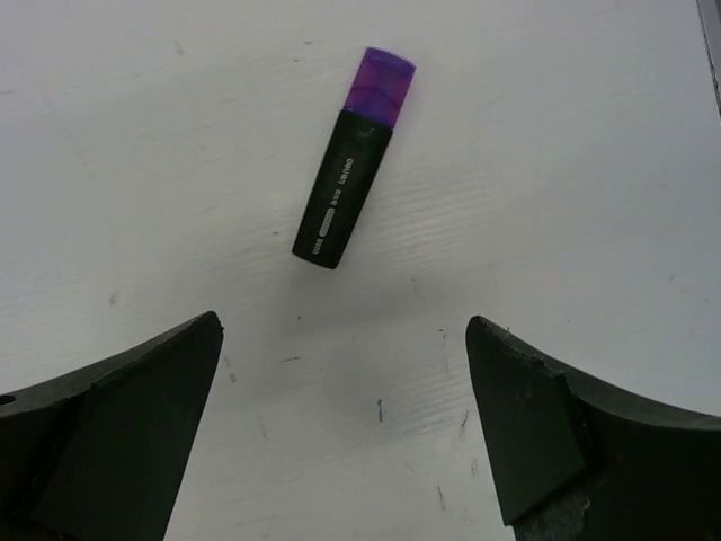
the black highlighter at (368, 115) side-to-side offset from the fingertips	0.4 inches to the right
measured fingertip distance to the purple cap	4.9 inches
fingertip approach distance the black highlighter	4.2 inches
